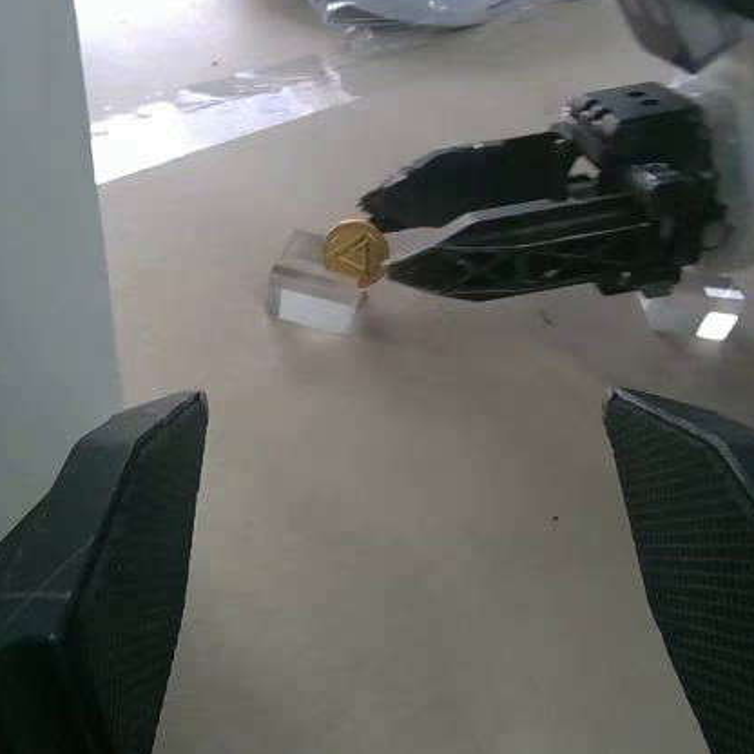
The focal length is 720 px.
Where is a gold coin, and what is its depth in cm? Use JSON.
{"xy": [354, 243], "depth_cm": 24.2}
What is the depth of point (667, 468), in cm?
8.4
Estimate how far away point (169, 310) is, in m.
0.230
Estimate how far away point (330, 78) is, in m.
0.372
